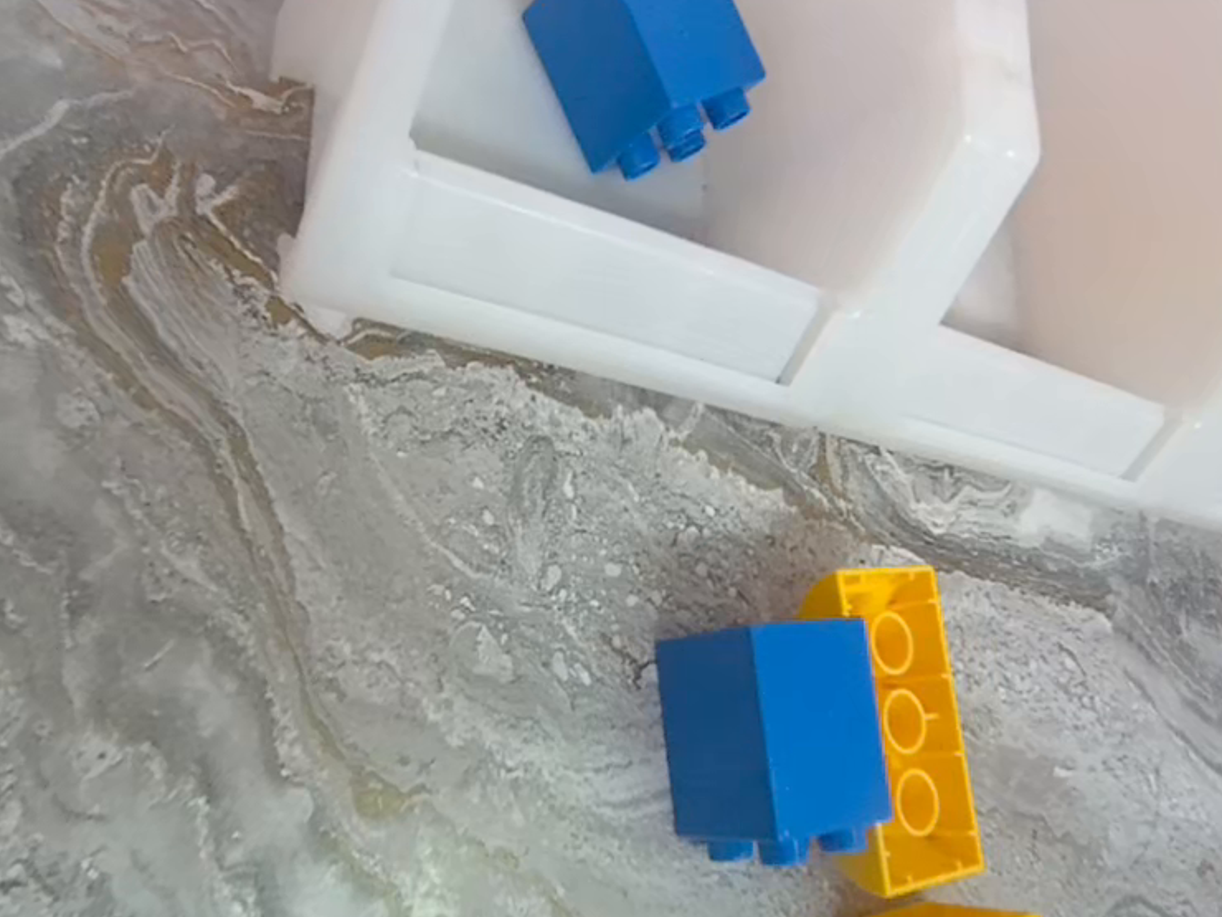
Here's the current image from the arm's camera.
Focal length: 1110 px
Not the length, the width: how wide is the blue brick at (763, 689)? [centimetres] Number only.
4.3
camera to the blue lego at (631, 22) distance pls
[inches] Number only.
9.1
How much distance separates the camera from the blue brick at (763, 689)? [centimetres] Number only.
21.4
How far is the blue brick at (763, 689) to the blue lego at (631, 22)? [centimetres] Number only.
13.0
